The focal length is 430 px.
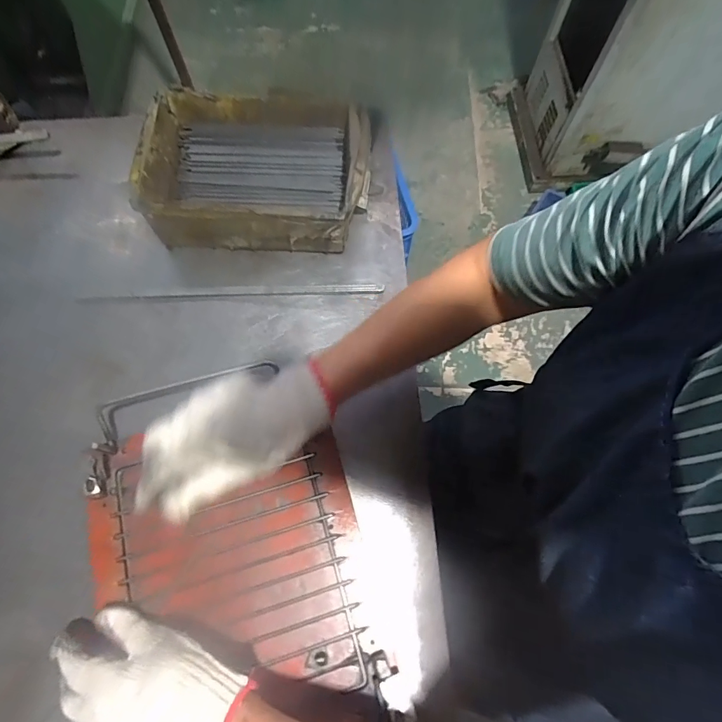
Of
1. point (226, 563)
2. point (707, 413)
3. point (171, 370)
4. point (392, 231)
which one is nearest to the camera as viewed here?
point (707, 413)

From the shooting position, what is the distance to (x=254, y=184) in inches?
21.20

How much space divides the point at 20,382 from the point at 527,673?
62.2 cm

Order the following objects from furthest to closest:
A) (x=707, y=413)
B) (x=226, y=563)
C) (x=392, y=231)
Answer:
(x=392, y=231), (x=226, y=563), (x=707, y=413)

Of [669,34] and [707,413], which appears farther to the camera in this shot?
[669,34]

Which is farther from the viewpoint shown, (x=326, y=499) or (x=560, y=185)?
(x=560, y=185)

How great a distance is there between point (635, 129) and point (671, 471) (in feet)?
4.248

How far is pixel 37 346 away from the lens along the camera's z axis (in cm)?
47.5

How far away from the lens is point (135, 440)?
1.439 ft

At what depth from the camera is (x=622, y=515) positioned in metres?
0.246

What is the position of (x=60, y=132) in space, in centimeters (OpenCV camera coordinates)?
(-42.2, -32.1, 60.2)

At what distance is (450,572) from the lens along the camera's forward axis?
0.496m

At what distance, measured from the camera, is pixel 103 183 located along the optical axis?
0.561 meters

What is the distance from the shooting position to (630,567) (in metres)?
0.233

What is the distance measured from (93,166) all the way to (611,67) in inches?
46.40

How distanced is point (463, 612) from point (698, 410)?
37.5 centimetres

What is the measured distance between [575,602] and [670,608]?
0.222 feet

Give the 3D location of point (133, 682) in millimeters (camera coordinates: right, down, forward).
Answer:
(-170, 240, 319)

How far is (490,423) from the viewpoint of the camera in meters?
0.528

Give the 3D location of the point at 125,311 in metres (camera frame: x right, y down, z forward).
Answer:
(-0.268, -0.057, 0.487)

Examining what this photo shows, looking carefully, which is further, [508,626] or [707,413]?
[508,626]

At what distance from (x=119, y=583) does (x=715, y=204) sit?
0.512 m

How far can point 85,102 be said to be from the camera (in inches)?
59.80
